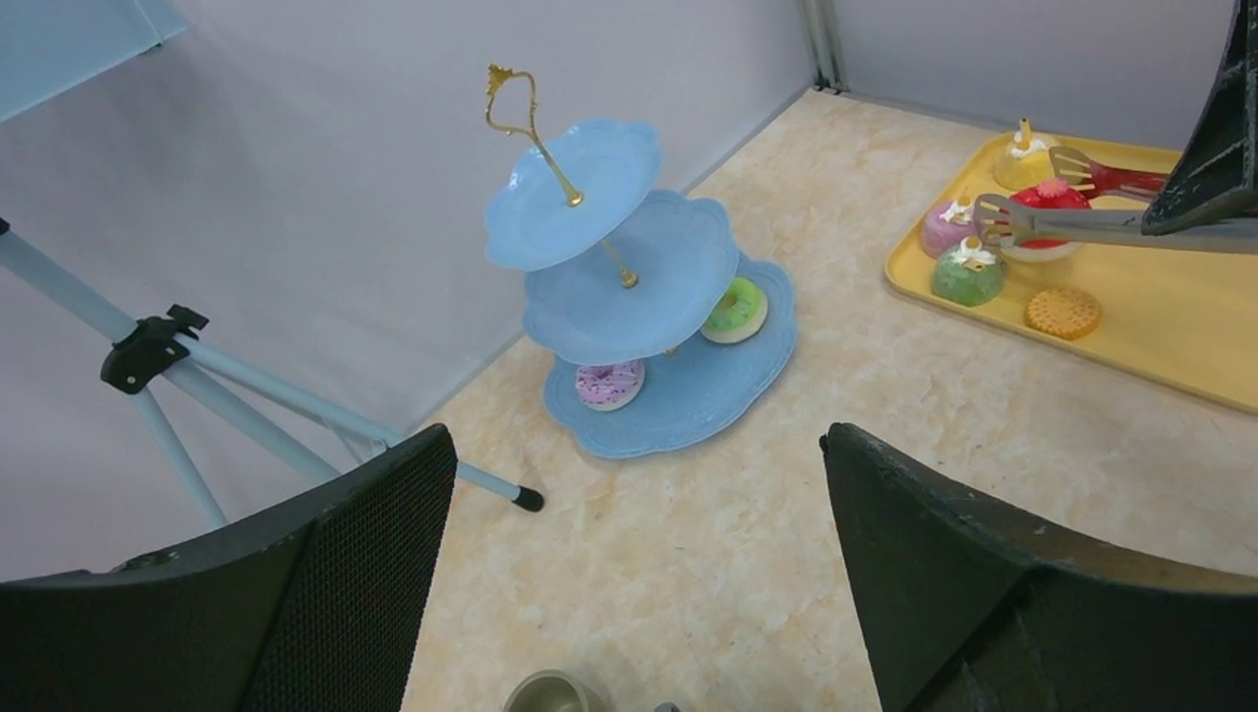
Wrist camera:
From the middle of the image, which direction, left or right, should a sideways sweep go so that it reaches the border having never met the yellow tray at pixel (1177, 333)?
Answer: left
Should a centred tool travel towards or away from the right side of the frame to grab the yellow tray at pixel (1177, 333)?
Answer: towards
